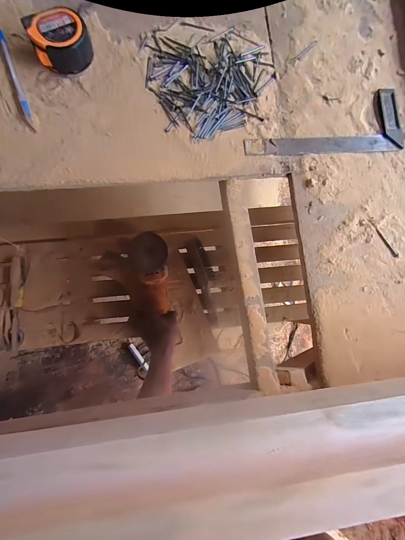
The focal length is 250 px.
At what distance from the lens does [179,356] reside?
644 millimetres

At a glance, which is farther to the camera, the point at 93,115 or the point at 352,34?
the point at 352,34

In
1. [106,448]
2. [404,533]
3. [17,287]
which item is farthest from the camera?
[404,533]

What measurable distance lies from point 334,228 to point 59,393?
1179 millimetres

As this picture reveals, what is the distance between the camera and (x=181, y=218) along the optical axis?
655 millimetres

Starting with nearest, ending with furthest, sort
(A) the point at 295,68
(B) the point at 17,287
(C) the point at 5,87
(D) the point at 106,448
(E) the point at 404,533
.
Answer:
(D) the point at 106,448 < (C) the point at 5,87 < (A) the point at 295,68 < (B) the point at 17,287 < (E) the point at 404,533

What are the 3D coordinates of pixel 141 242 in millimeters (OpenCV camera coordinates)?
(-138, -60, 558)

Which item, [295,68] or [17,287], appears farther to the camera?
[17,287]

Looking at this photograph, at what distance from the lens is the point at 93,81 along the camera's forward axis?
1.218 ft

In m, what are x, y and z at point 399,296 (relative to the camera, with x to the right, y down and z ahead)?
(0.290, 0.039, 0.366)

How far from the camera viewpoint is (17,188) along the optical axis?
34.0cm

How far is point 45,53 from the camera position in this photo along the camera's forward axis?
0.340m

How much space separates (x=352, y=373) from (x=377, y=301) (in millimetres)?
110

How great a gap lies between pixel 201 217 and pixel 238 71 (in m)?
0.319

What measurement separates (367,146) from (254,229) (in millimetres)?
226

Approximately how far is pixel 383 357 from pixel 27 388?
4.053 feet

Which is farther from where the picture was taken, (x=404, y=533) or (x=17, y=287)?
(x=404, y=533)

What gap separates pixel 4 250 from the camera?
2.182 feet

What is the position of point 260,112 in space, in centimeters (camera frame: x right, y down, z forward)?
(9.1, -24.6, 39.3)

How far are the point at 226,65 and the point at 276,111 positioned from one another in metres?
0.108

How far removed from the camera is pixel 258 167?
0.379m

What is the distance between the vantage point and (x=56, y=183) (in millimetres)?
342

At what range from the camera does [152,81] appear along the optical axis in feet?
1.249
